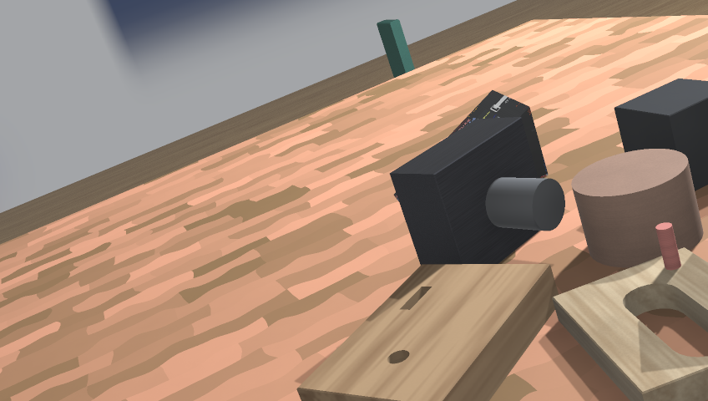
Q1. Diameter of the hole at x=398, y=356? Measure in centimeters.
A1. 0.9

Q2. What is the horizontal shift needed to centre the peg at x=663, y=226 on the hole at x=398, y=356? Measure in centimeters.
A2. 12.0

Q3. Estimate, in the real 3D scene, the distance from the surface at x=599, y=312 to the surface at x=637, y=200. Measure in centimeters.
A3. 6.2

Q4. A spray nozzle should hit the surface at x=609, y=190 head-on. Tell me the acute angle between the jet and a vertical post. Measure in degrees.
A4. 0

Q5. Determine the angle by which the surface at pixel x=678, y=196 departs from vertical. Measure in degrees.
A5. 0

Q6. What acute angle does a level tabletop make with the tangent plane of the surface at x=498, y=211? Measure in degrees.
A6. 84

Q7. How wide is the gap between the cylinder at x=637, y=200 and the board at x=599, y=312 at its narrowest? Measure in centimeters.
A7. 1.4

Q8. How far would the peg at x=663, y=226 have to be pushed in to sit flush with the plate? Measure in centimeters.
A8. 1.9

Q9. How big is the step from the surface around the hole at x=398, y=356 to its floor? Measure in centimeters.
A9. 0.4

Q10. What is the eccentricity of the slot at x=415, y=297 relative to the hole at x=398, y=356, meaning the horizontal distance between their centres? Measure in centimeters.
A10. 4.8

